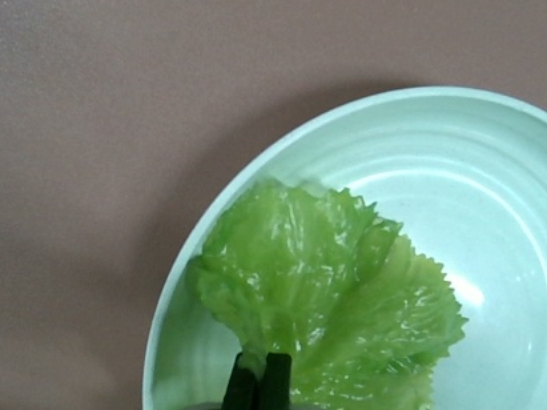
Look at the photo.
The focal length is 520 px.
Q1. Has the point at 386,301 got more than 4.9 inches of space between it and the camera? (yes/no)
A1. Yes.

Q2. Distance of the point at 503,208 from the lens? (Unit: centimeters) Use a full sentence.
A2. The camera is separated from the point at 503,208 by 19.7 centimeters.

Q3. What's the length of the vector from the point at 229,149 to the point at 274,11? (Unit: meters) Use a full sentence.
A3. The segment joining the point at 229,149 and the point at 274,11 has a length of 0.050 meters.

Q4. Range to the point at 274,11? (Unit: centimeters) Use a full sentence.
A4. Relative to the camera, the point at 274,11 sits at a depth of 17.9 centimeters.

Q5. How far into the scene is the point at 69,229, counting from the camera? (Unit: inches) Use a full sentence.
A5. Relative to the camera, the point at 69,229 sits at a depth of 6.9 inches.

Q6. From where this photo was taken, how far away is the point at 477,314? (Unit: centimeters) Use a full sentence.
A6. The camera is separated from the point at 477,314 by 20.5 centimeters.

